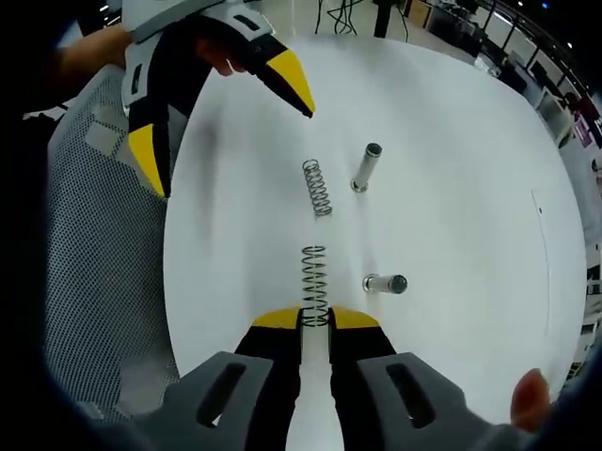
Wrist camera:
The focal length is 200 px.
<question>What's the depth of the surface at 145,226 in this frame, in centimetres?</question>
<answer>18.7</answer>
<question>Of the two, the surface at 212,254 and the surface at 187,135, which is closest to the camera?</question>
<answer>surface at 212,254</answer>
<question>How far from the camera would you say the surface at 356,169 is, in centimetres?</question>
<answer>19.0</answer>
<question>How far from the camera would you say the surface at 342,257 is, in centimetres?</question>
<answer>16.5</answer>
